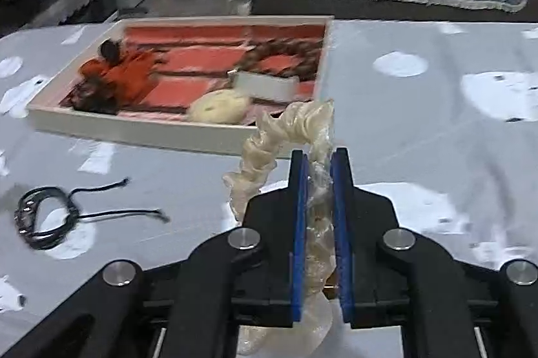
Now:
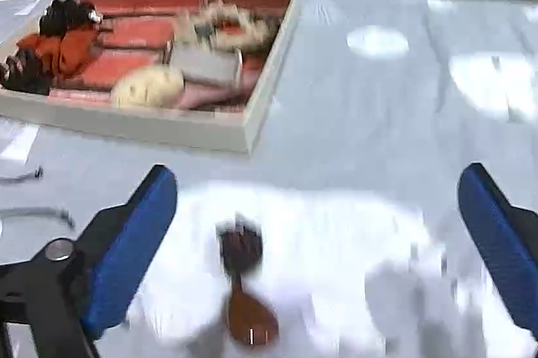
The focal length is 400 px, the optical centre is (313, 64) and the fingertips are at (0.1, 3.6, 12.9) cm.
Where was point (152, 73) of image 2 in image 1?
[222, 97]
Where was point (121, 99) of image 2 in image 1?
[197, 118]
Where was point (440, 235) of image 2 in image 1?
[463, 209]
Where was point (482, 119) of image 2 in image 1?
[489, 123]
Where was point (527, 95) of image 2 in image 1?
[526, 104]
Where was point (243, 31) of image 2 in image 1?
[291, 59]
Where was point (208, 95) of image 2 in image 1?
[270, 113]
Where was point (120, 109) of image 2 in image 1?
[200, 125]
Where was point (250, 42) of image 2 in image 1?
[298, 67]
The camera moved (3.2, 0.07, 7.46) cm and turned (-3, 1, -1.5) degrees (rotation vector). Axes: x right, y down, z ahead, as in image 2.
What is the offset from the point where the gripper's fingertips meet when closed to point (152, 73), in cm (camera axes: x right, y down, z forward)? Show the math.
Same point in image 1: (222, 97)
Lens distortion: too large to triangulate
Depth by eye ≈ 27.6 cm
Right of the camera ≈ -11.8 cm
Down from the camera ≈ 0.7 cm
Offset = (right, down, depth) − fingertips = (-11.8, 0.7, 27.6) − (0.1, 3.6, 12.9) = (-11.9, -2.9, 14.7) cm
Between the fingers? no
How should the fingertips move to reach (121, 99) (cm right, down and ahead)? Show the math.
Same point in image 1: (197, 118)
Lens distortion: too large to triangulate
Depth by eye ≈ 26.5 cm
Right of the camera ≈ -13.9 cm
Down from the camera ≈ 2.5 cm
Offset = (right, down, depth) − fingertips = (-13.9, 2.5, 26.5) − (0.1, 3.6, 12.9) = (-14.0, -1.1, 13.6) cm
Between the fingers? no
